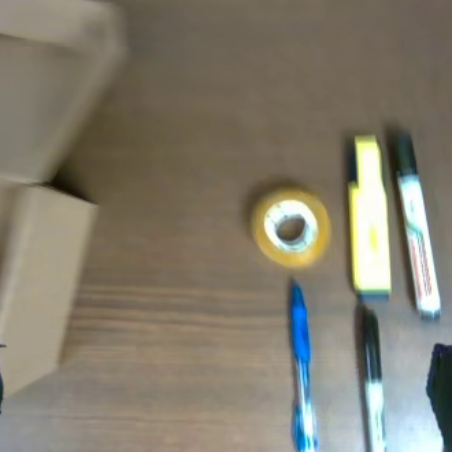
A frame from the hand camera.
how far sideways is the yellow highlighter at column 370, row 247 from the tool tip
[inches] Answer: 4.3 in to the right
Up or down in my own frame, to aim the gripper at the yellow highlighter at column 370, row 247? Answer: down
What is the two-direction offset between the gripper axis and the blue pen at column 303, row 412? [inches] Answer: 2.4 in to the right / 8.0 in down
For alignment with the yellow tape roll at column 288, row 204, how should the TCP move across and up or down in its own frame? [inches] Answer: 1.9 in to the right / 2.6 in down
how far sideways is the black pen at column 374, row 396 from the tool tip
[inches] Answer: 4.4 in to the right
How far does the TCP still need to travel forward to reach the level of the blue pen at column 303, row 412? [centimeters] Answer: 16.1 cm
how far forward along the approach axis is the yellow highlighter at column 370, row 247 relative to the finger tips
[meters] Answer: 0.210 m
